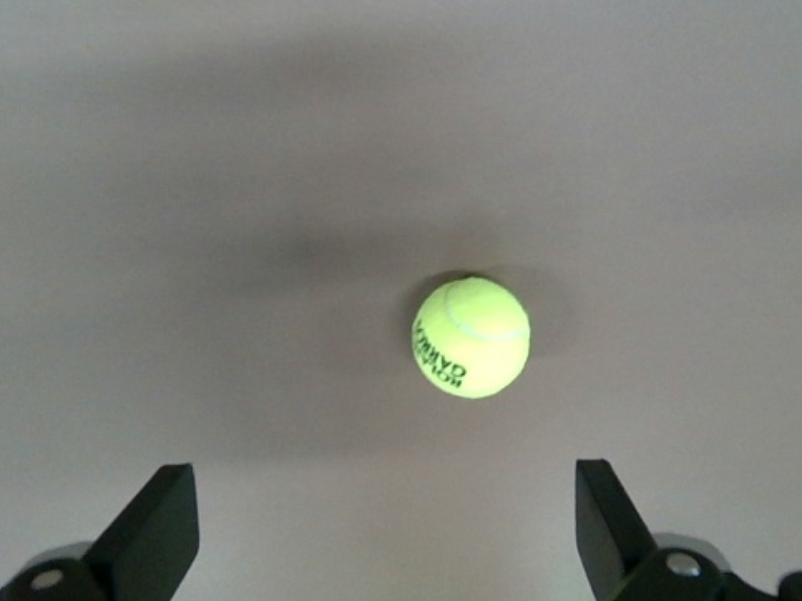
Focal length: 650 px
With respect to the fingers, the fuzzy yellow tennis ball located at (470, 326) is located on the right.
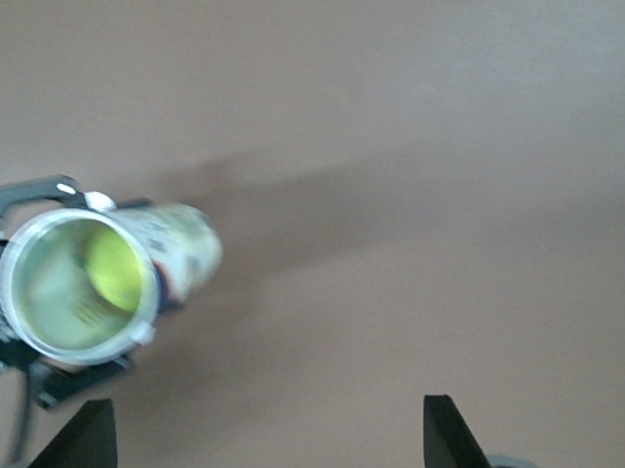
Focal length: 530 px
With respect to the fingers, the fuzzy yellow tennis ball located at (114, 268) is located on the left.
